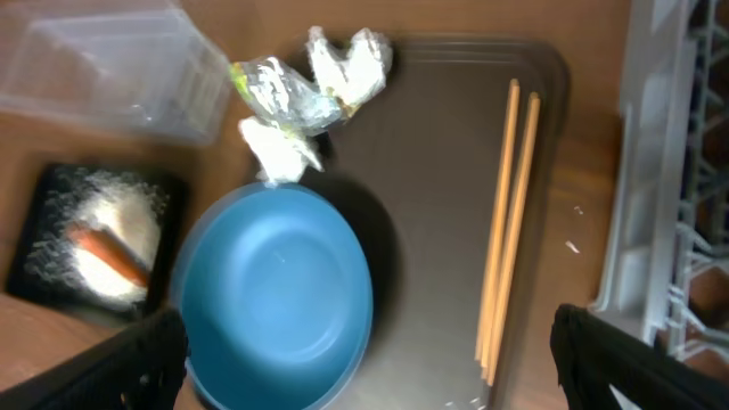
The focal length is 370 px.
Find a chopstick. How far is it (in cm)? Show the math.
Position in the image: (532, 114)
Opposite edges: (487, 382), (535, 94)
Span in the image = √((535 - 487)² + (382 - 94)²) = 292 px
Real span ≈ 24.5 cm
Distance from the camera = focal length · real span / span in the image = 370 · 24.5 / 292 = 31.0 cm
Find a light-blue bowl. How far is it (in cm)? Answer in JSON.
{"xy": [271, 285], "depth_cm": 37.2}
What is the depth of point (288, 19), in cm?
44.4
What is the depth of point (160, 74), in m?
0.358
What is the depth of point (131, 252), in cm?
44.7
